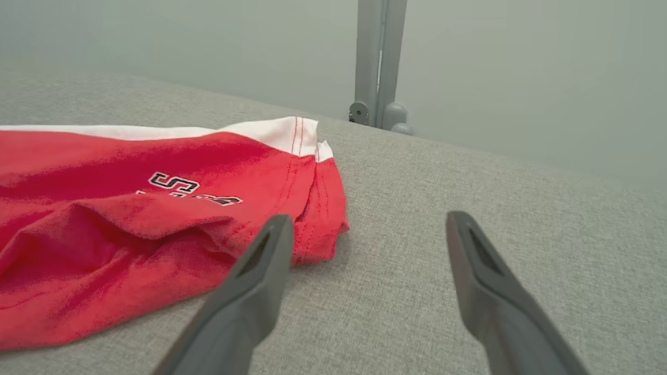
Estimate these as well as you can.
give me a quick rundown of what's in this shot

A red piece of clothing with white trim and dark, white-outlined lettering lies crumpled on a grey textured surface, with two gripper fingers in the foreground and a grey post against a pale wall behind.

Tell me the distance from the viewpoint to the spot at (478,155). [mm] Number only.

342

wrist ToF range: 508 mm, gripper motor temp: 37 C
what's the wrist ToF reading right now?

508 mm

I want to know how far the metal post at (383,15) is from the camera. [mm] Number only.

604

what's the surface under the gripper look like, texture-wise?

grey, fine woven or speckled texture

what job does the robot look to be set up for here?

probably handling or folding a garment

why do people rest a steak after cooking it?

so the juices stay in the meat

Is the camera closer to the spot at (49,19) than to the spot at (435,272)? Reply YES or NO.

NO

